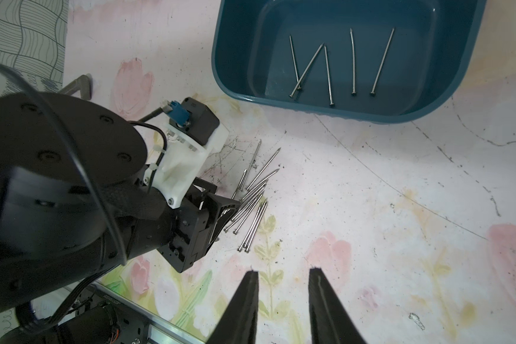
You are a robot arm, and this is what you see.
**Question:** relative position of the teal storage box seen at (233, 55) wrt fingertips in gripper coords
I need it in cm. Use a full sentence.
**Answer:** The move is 6.4 cm to the left, 9.4 cm up and 22.7 cm forward.

